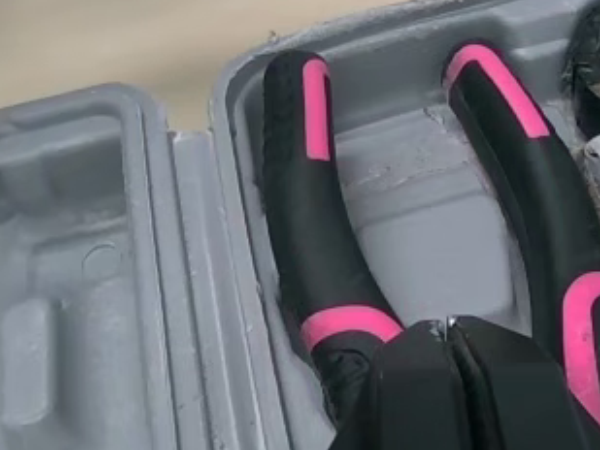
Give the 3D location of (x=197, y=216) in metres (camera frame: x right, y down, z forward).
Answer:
(-0.018, -0.001, 0.136)

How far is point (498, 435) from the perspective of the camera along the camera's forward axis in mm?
66

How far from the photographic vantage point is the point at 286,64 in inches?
5.93

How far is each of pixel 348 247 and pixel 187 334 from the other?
0.029 meters

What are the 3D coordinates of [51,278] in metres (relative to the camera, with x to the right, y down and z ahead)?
(-0.045, 0.010, 0.144)

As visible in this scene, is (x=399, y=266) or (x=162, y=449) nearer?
(x=162, y=449)

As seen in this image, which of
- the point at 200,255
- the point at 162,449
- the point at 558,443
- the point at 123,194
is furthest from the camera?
the point at 123,194

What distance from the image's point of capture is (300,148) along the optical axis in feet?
0.445

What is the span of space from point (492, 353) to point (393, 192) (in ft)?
0.203

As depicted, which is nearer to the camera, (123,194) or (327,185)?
(327,185)

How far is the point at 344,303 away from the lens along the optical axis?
4.55 inches

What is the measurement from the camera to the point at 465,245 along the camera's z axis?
5.11 inches

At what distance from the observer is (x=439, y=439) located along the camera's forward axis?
6.6cm

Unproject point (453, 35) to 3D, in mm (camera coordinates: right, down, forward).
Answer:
(31, -38, 156)

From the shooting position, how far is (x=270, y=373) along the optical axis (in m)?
0.113

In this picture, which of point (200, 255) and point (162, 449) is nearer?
point (162, 449)

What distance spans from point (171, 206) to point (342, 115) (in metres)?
0.040

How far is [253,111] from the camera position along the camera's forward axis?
0.502 ft

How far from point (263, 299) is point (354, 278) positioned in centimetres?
1.5

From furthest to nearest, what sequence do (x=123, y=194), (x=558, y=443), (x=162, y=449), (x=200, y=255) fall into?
(x=123, y=194), (x=200, y=255), (x=162, y=449), (x=558, y=443)

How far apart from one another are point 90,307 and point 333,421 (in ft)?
0.171

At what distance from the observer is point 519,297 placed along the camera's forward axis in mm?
122

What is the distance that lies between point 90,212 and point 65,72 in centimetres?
6.3
